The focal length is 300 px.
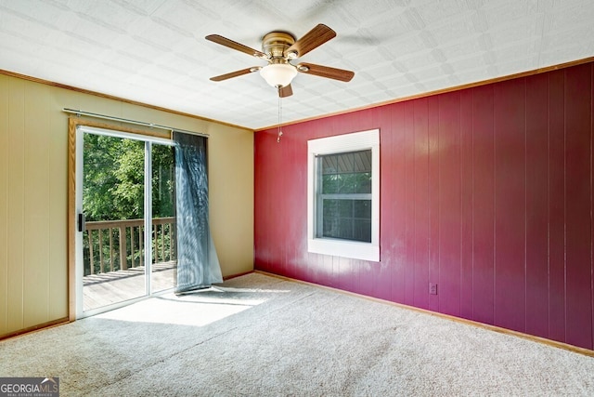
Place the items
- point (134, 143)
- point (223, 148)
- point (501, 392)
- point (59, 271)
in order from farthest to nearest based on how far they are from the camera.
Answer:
point (223, 148)
point (134, 143)
point (59, 271)
point (501, 392)

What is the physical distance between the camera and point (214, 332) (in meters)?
2.83

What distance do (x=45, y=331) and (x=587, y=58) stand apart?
17.3 ft

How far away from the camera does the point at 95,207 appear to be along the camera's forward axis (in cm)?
329

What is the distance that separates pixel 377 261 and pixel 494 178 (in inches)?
61.0

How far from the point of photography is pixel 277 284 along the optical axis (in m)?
4.35

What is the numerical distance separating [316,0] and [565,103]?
7.72 ft

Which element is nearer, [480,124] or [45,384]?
[45,384]

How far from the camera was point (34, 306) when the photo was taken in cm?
284

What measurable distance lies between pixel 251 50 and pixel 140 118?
7.66 feet

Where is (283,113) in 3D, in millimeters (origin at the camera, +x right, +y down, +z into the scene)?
(-183, -1146, 4066)

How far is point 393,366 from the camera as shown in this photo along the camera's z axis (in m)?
2.27

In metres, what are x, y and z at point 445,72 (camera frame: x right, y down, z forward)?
(1.35, -1.14, 2.71)

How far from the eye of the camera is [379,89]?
3.16m

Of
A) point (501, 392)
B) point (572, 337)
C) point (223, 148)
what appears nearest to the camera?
point (501, 392)

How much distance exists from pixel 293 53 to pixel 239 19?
0.39 meters

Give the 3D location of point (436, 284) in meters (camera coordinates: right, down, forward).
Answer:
(1.51, 0.93, 3.24)

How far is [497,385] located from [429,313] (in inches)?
47.9

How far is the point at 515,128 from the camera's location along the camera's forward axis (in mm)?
2768

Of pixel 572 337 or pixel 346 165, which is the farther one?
pixel 346 165

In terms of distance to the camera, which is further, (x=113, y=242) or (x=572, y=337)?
(x=113, y=242)

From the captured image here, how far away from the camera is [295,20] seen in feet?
6.29

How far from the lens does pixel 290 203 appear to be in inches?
180
